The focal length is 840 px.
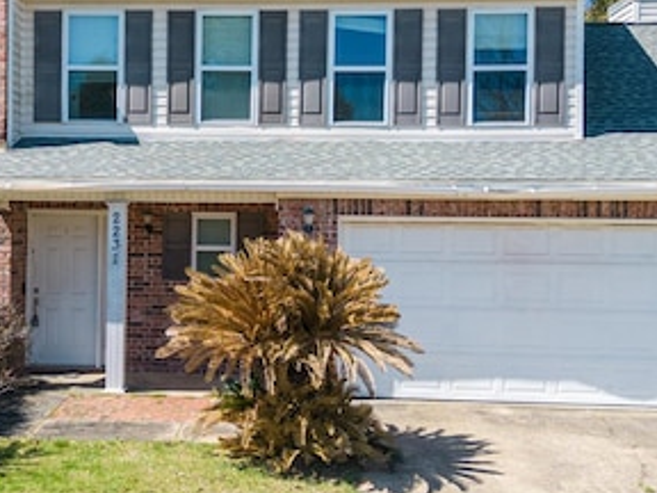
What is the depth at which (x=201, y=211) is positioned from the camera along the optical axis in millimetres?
11838

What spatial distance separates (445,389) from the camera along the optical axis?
10796 millimetres

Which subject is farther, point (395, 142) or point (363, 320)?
point (395, 142)

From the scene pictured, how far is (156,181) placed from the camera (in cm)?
1014

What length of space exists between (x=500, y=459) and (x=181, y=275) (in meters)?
5.25

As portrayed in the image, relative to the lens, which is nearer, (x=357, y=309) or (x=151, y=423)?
(x=357, y=309)

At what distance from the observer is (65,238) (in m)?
11.9

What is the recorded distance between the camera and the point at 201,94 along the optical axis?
11787 mm

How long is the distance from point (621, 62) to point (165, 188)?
7656 millimetres

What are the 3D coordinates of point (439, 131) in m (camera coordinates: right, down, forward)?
(1.49, -1.60, 11.87)

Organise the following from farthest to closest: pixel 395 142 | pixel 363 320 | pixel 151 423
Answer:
pixel 395 142 → pixel 151 423 → pixel 363 320

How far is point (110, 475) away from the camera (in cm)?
743

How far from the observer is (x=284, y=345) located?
7412 millimetres

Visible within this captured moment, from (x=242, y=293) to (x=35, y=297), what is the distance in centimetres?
559

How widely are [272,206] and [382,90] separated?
2.23 m

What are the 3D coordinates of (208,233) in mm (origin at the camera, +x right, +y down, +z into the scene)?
(-1734, -184, 11932)

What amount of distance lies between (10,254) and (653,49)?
34.0 feet

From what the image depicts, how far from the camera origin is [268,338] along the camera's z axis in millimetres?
7482

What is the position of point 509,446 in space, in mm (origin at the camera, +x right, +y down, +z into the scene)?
(1819, 2037, 9021)

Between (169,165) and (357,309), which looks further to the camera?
(169,165)

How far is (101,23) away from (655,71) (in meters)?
8.34

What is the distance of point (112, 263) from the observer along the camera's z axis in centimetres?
1029

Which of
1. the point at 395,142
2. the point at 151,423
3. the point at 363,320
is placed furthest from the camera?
the point at 395,142
